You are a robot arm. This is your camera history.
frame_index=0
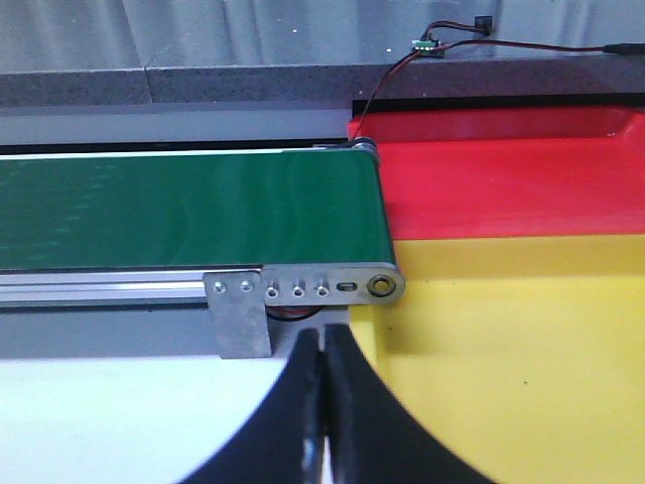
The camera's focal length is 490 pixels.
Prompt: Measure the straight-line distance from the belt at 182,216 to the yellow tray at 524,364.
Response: Approximately 0.234 m.

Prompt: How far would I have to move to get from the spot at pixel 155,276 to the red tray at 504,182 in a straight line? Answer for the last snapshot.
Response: Approximately 0.348 m.

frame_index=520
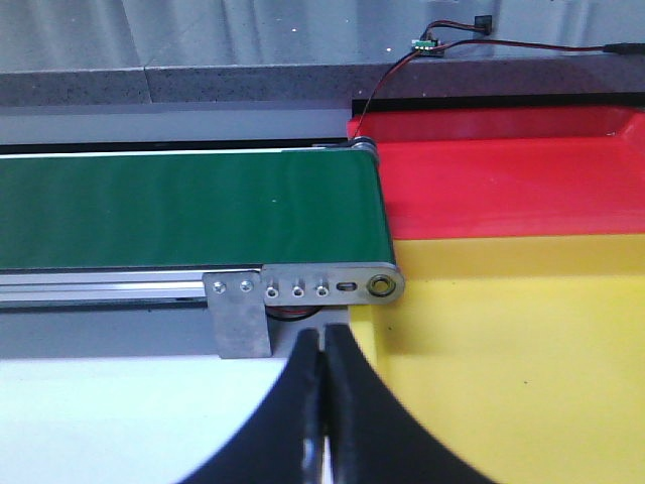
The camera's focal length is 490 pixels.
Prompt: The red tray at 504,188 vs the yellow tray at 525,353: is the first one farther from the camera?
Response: Yes.

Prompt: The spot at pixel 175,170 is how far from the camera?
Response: Approximately 0.381 m.

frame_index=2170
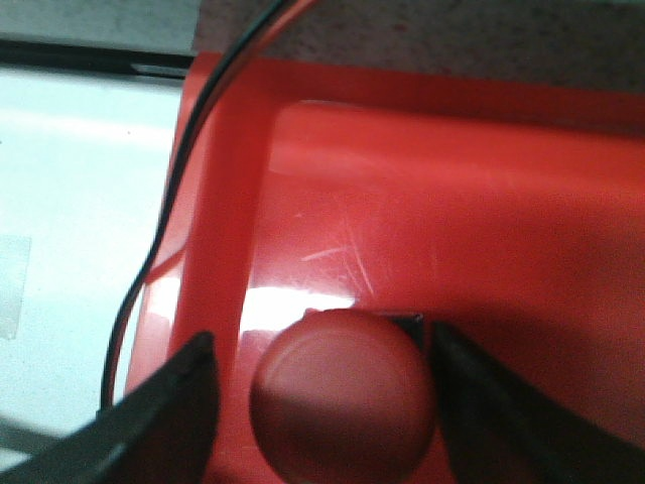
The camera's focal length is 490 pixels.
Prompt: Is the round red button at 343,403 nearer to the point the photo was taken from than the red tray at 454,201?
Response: Yes.

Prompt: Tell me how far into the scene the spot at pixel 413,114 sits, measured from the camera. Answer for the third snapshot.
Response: Approximately 0.178 m.

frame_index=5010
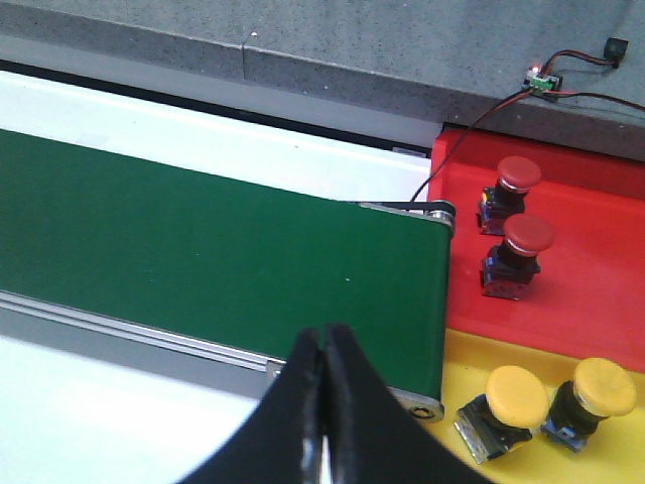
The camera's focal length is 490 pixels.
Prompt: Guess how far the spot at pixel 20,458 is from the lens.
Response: Approximately 0.335 m.

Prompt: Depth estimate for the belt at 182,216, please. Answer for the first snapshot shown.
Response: Approximately 0.329 m.

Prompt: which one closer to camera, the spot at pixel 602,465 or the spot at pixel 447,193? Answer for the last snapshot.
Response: The spot at pixel 602,465.

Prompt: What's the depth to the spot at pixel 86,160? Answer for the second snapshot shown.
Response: Approximately 0.400 m.

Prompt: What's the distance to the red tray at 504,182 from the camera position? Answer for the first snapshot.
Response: Approximately 0.486 m.

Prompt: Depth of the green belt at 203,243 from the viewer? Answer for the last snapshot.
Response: Approximately 0.372 m.

